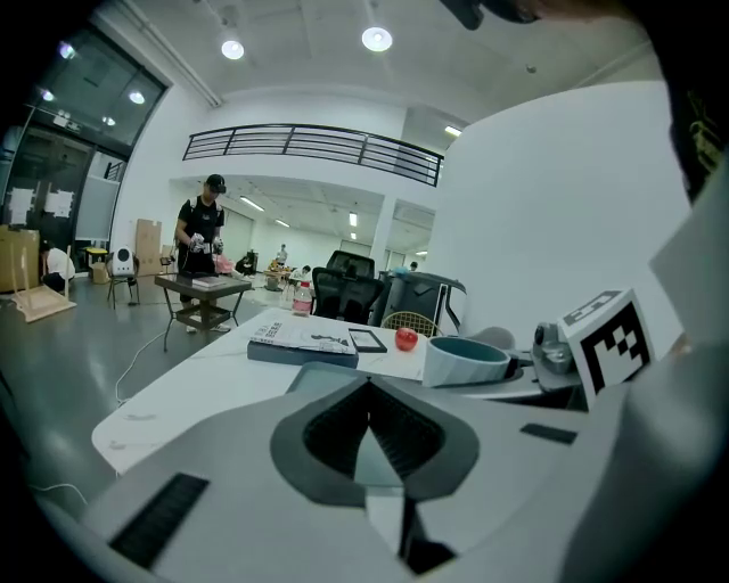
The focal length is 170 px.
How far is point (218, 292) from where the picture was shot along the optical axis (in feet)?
3.227

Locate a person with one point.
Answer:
(204, 233)

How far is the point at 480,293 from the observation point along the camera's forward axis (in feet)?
4.798

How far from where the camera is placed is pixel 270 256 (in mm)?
5325

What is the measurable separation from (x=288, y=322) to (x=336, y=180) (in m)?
3.025

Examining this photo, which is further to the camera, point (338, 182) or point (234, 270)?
point (234, 270)

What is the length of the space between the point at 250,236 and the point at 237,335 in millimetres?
6527

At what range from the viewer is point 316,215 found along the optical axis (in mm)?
4714

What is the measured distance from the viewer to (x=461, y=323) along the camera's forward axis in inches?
64.24

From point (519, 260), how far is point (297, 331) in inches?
61.45

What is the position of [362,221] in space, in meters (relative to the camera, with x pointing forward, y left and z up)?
(4.639, 0.070, 2.031)

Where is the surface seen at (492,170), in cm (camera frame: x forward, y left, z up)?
(140.0, -140.3, 136.2)

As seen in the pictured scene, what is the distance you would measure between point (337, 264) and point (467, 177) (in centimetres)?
224.2

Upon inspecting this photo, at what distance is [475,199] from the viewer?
169.8 centimetres

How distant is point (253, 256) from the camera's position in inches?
204.55

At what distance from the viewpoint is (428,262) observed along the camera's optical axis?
8.935 ft

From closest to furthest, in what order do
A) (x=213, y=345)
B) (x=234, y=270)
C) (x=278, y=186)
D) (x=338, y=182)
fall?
1. (x=213, y=345)
2. (x=338, y=182)
3. (x=278, y=186)
4. (x=234, y=270)

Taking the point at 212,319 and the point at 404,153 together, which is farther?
the point at 404,153
